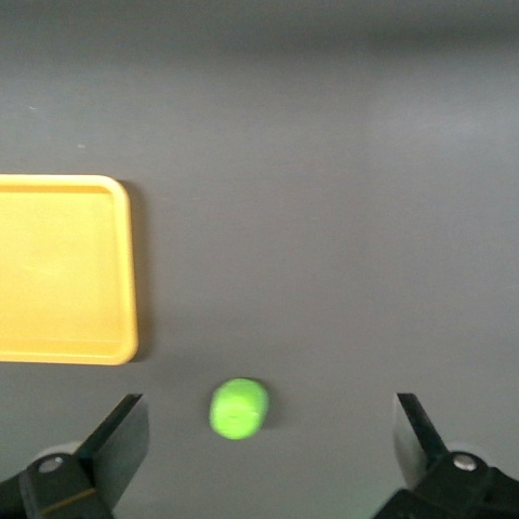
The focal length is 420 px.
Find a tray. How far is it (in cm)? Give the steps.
Position in the image: (39, 265)
Opposite edges: (39, 175), (39, 361)
Size in pixels = 361 - 175 = 186 px
Physical size ~ 26.6 cm
Depth = focal length * physical size / size in pixels = 420 * 26.6 / 186 = 60.1 cm
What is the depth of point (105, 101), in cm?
55.8
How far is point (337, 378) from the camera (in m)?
0.608
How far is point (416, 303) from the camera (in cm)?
58.3
